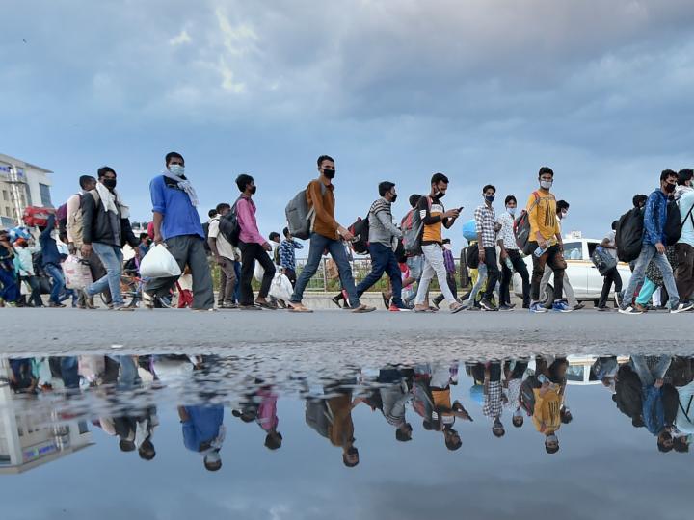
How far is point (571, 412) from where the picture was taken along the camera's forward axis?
173 centimetres

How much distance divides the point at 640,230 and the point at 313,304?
1017cm

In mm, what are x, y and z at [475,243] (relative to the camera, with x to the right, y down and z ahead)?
(2128, -279, 9555)

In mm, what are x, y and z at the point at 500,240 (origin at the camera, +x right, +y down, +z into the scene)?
(2540, -326, 9547)

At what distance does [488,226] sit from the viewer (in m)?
9.00

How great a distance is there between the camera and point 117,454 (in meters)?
1.35

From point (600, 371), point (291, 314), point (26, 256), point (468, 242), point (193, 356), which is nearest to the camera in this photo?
point (600, 371)

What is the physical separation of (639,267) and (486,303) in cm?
249

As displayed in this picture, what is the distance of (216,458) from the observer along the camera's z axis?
50.9 inches

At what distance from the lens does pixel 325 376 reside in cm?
244

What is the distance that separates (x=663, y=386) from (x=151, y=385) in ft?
6.51

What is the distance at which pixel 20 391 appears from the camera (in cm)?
229

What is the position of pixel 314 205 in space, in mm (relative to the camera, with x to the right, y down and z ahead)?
(-395, -666, 7066)

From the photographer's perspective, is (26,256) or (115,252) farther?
(26,256)

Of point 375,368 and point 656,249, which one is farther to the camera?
point 656,249

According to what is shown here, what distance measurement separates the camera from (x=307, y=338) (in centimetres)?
434

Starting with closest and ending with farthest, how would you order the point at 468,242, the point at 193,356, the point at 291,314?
the point at 193,356
the point at 291,314
the point at 468,242

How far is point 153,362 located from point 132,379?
0.60 metres

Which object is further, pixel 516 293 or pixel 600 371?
pixel 516 293

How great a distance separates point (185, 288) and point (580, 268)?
896 cm

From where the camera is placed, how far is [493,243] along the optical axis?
9.03 metres

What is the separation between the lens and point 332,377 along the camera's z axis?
2410 mm

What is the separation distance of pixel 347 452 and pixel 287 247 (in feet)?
33.9
